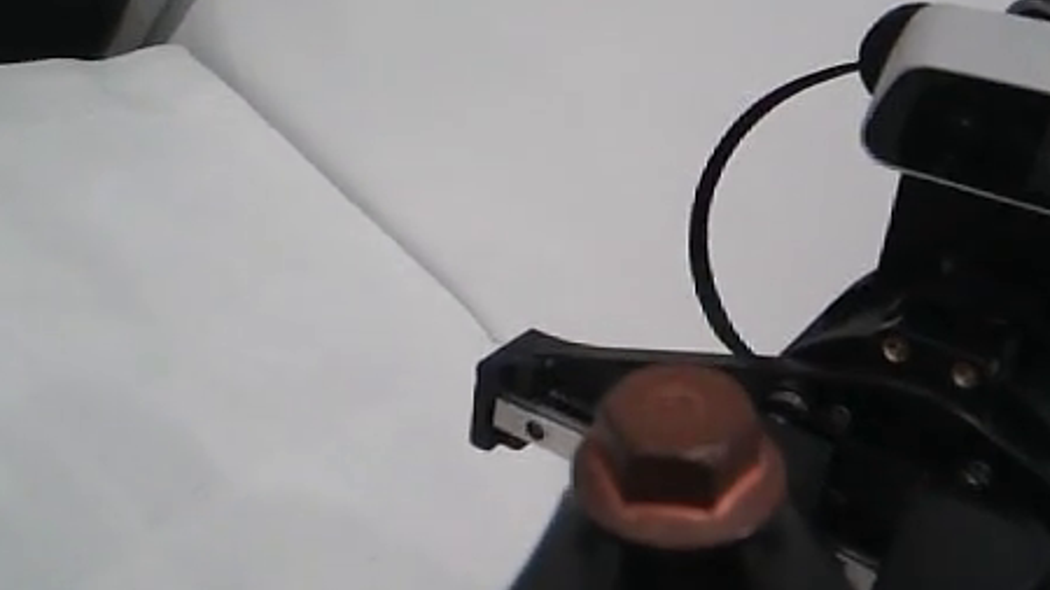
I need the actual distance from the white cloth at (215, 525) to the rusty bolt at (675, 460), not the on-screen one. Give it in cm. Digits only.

48.9

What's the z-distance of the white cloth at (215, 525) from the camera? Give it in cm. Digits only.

52.8

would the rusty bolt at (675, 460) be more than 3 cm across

No.

